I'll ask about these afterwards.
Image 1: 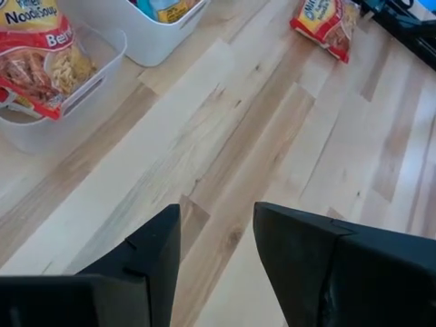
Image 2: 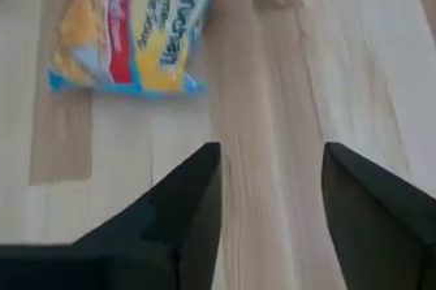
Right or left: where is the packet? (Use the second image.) left
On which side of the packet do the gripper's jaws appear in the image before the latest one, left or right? right
